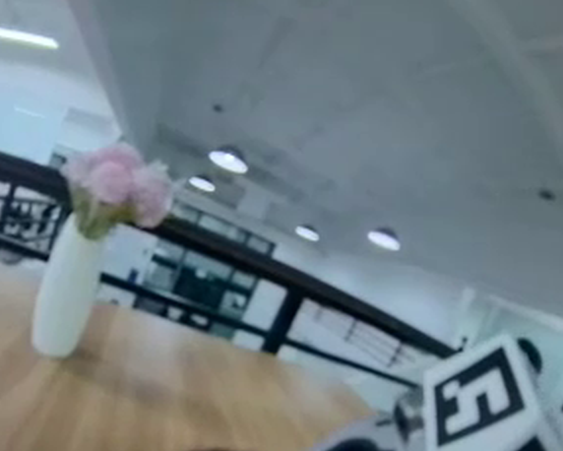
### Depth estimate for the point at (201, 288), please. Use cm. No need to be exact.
about 655 centimetres

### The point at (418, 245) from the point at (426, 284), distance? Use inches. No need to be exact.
about 37 inches

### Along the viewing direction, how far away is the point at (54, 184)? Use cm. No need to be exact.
about 64 centimetres

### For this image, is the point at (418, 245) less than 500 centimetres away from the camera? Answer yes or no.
no

